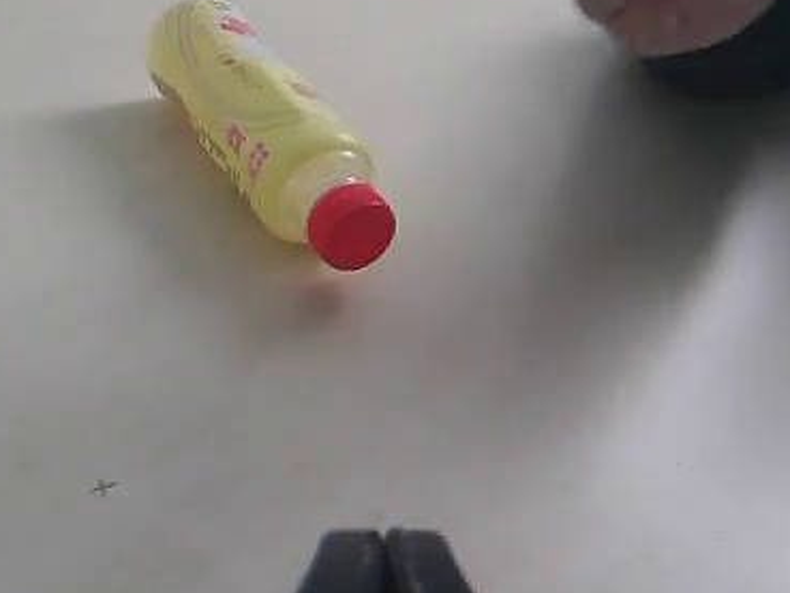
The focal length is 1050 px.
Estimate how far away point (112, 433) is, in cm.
42.1
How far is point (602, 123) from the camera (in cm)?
70.0
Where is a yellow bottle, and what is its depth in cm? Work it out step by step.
Pixel: (283, 146)
Edge pixels: (228, 175), (315, 95)
Apparent size = √((315 - 228)² + (175 - 95)²) = 118 px
Physical size ≈ 5.9 cm
Distance = focal length · physical size / apparent size = 1050 · 5.9 / 118 = 52.5 cm
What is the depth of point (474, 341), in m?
0.503
